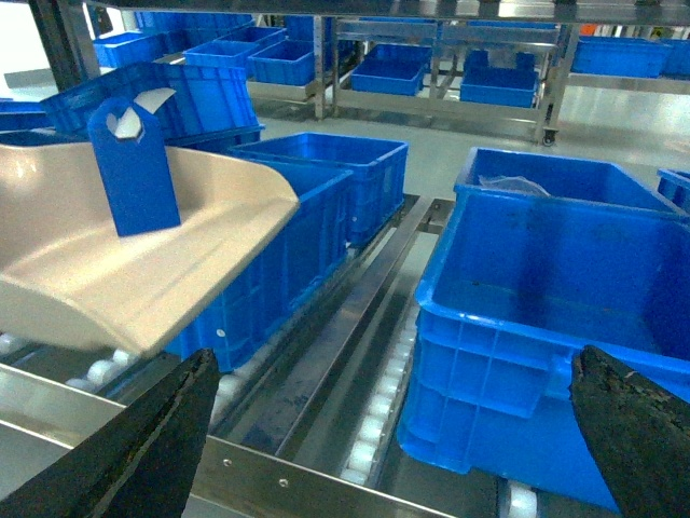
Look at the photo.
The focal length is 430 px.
- end effector advance needed to reach the tray at (97, 270): 20.8 cm.
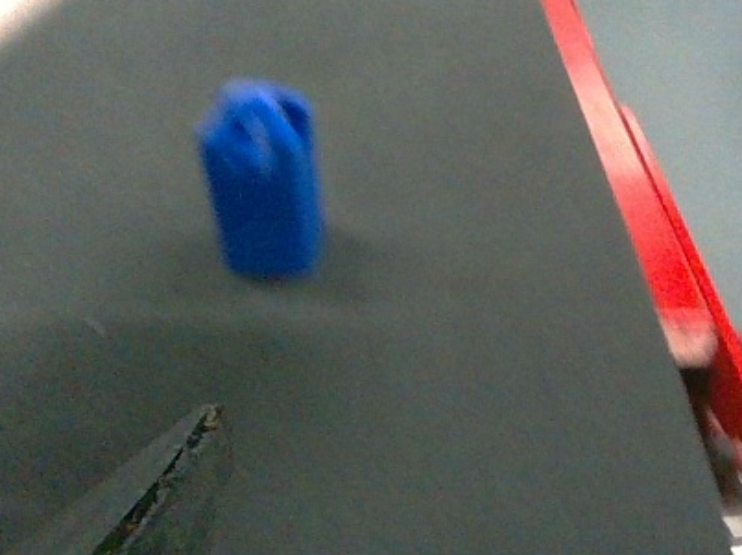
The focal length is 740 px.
- end effector advance needed to reach the red strip at (656, 231): 32.6 cm.
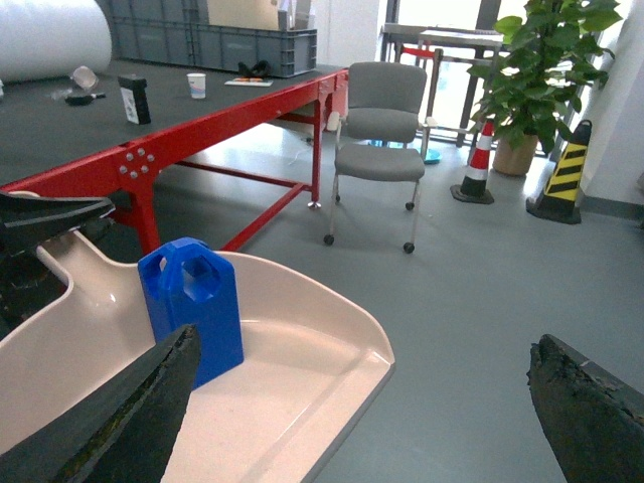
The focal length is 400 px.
- end effector advance needed to reach the tray at (303, 373): 12.1 cm.
